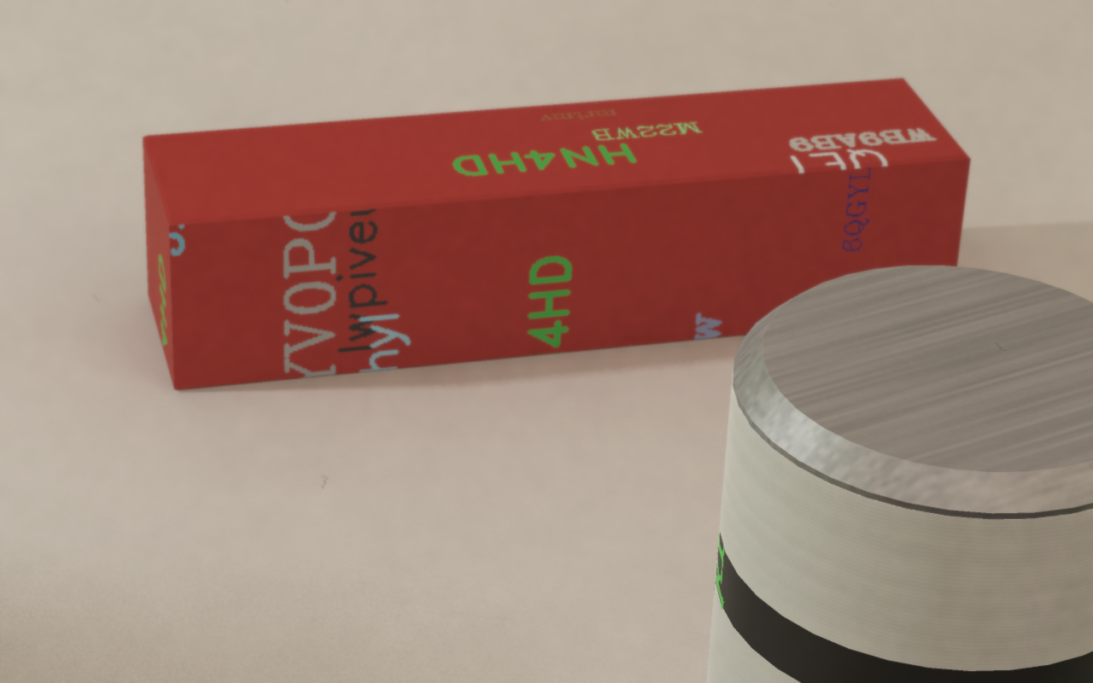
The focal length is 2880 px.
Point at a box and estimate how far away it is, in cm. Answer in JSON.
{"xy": [532, 226], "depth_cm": 63.3}
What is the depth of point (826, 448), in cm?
39.7
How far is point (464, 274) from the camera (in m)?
0.635
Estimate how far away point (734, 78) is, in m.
0.783
